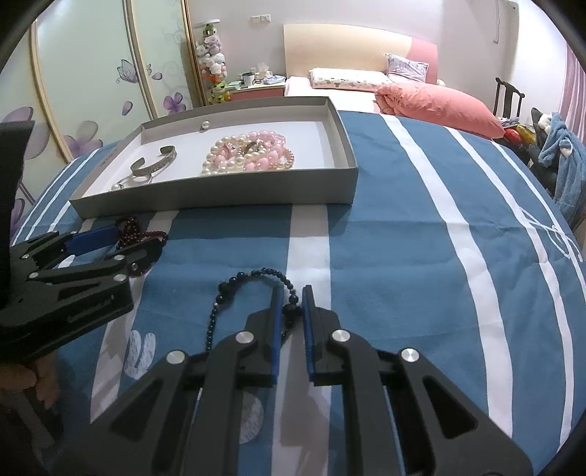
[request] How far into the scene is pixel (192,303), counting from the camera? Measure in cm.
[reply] 12.8
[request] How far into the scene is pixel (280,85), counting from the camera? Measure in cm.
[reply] 150.9
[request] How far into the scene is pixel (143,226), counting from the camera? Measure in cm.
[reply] 17.5
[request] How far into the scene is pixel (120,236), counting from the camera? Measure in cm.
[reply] 16.0
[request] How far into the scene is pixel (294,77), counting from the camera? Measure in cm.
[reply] 163.0
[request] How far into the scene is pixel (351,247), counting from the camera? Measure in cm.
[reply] 14.9
